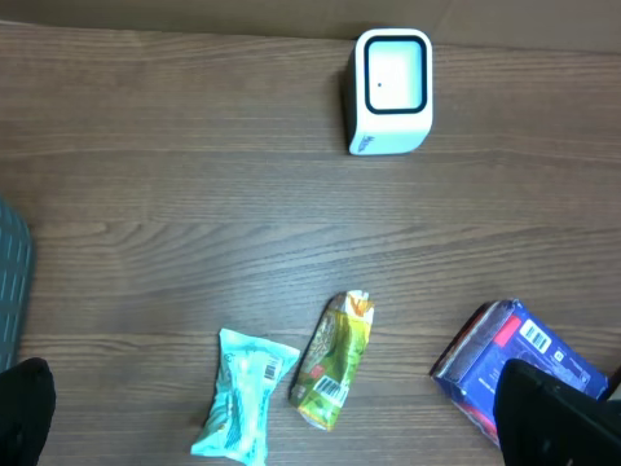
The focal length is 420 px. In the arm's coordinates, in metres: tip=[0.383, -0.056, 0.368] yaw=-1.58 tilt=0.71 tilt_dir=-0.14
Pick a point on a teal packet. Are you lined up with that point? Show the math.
Teal packet: pixel (258, 360)
Where the gripper would land if lowered vertically: (227, 347)
Error right in the picture ~ 0.032 m
Error up in the picture ~ -0.012 m
Picture right, in the arm's axes = (cos(yaw), sin(yaw)) = (cos(-1.58), sin(-1.58)) = (-0.009, -1.000)
Picture up, in the arm's axes = (-sin(yaw), cos(yaw)) = (1.000, -0.009)
Move = error right * picture right + error up * picture up = 0.032 * (-0.009, -1.000) + (-0.012) * (1.000, -0.009) = (-0.012, -0.032) m
Goal = tip + move = (0.383, -0.056) + (-0.012, -0.032) = (0.371, -0.088) m
Distance to move = sqrt((-0.012)**2 + (-0.032)**2) = 0.034 m
Lined up (within 0.02 m)? 0.034 >= 0.02, so no
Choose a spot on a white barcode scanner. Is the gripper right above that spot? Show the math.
White barcode scanner: pixel (387, 79)
Where the gripper would land if lowered vertically: (227, 347)
Error right in the picture ~ 0.164 m
Error up in the picture ~ 0.292 m
Picture right, in the arm's axes = (cos(yaw), sin(yaw)) = (cos(-1.58), sin(-1.58)) = (-0.009, -1.000)
Picture up, in the arm's axes = (-sin(yaw), cos(yaw)) = (1.000, -0.009)
Move = error right * picture right + error up * picture up = 0.164 * (-0.009, -1.000) + 0.292 * (1.000, -0.009) = (0.291, -0.167) m
Goal = tip + move = (0.383, -0.056) + (0.291, -0.167) = (0.674, -0.223) m
Distance to move = sqrt(0.291**2 + (-0.167)**2) = 0.336 m
Lined up (within 0.02 m)? 0.336 >= 0.02, so no
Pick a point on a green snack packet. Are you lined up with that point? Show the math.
Green snack packet: pixel (326, 374)
Where the gripper would land if lowered vertically: (227, 347)
Error right in the picture ~ 0.098 m
Error up in the picture ~ -0.024 m
Picture right, in the arm's axes = (cos(yaw), sin(yaw)) = (cos(-1.58), sin(-1.58)) = (-0.009, -1.000)
Picture up, in the arm's axes = (-sin(yaw), cos(yaw)) = (1.000, -0.009)
Move = error right * picture right + error up * picture up = 0.098 * (-0.009, -1.000) + (-0.024) * (1.000, -0.009) = (-0.025, -0.098) m
Goal = tip + move = (0.383, -0.056) + (-0.025, -0.098) = (0.358, -0.154) m
Distance to move = sqrt((-0.025)**2 + (-0.098)**2) = 0.101 m
Lined up (within 0.02 m)? 0.101 >= 0.02, so no
